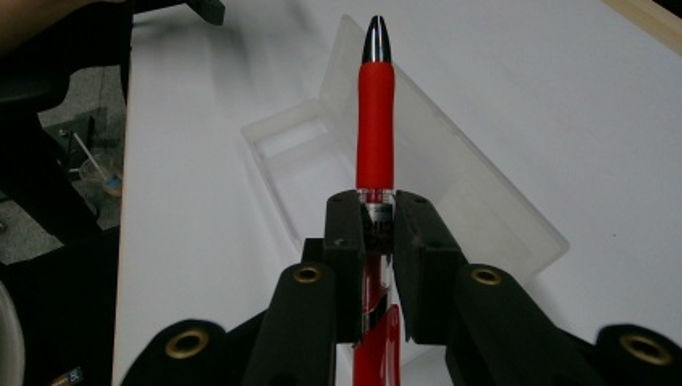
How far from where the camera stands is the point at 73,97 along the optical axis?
1.430 meters

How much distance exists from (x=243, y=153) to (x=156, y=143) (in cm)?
8.6

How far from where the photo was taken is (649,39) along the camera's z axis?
335 mm

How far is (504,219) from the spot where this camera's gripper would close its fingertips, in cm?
9.3

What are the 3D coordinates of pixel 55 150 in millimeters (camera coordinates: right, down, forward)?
(-1021, -152, 1242)

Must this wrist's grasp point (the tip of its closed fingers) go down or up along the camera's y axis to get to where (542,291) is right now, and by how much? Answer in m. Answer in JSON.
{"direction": "down", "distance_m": 0.055}

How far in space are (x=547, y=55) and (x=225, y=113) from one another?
1.030ft

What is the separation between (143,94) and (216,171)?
0.143 m

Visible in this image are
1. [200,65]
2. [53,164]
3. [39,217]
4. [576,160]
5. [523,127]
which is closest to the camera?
[576,160]

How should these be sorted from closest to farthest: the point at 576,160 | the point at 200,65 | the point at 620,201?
the point at 620,201
the point at 576,160
the point at 200,65

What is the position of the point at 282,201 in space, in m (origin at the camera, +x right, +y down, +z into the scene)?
(-0.045, 0.007, 0.270)

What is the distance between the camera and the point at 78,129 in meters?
1.292

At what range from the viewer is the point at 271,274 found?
0.239 metres

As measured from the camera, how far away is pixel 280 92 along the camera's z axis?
33.9cm

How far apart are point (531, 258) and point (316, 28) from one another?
13.35 inches

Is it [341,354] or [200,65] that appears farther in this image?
[200,65]

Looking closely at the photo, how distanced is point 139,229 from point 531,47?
0.392 meters

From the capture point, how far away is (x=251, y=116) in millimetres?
325

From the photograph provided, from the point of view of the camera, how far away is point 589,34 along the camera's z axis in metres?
0.347

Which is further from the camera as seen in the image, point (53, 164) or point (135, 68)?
point (53, 164)

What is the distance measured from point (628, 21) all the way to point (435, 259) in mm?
437

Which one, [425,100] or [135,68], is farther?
[135,68]

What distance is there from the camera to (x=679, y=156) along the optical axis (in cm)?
26.1

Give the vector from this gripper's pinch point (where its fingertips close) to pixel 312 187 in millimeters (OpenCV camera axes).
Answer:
(-30, -11, 163)

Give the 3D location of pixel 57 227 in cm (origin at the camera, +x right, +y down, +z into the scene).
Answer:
(-42.0, 5.2, 51.4)

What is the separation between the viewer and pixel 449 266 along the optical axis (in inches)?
2.64

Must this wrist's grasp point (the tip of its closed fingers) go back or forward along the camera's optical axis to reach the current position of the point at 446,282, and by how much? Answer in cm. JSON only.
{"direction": "back", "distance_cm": 4.5}
